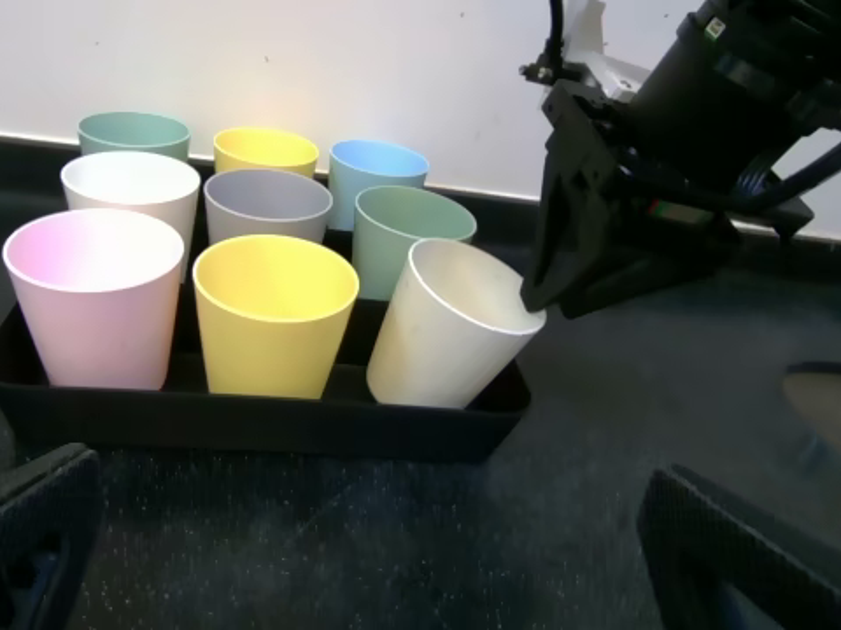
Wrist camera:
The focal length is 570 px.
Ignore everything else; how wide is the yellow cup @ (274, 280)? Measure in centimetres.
Roughly 6.6 cm.
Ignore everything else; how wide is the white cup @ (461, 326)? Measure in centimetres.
Roughly 6.3 cm.
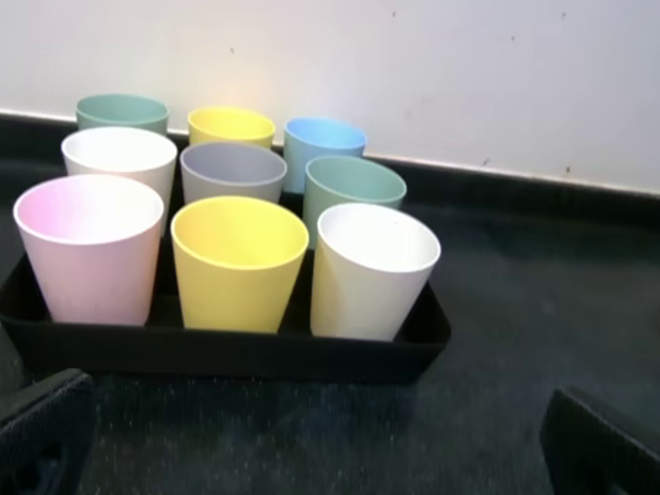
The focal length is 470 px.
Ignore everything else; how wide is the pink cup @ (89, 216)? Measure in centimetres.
Roughly 6.5 cm.
